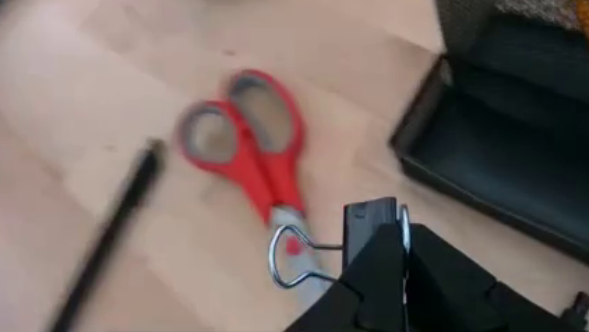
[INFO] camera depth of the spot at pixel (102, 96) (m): 0.336
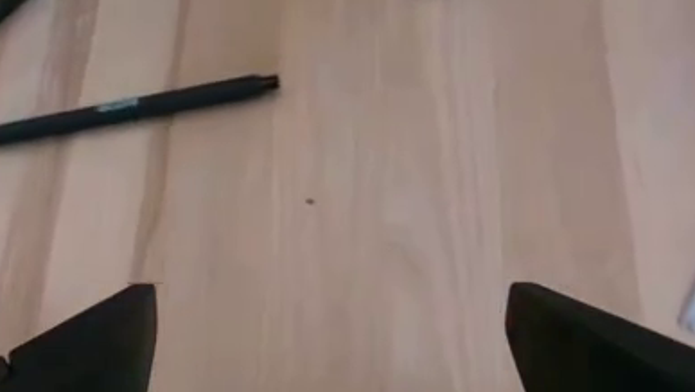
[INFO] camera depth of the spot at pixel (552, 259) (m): 0.232
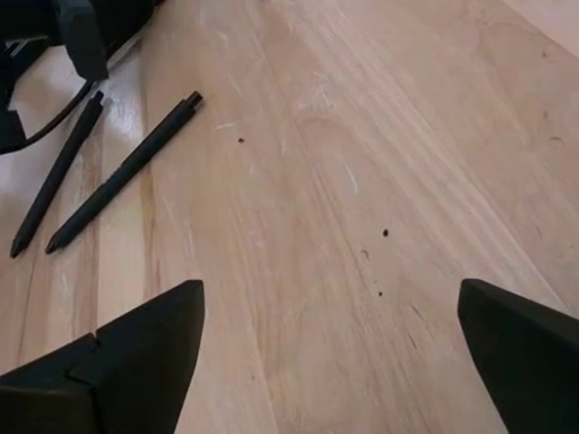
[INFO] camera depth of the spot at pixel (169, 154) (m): 0.253
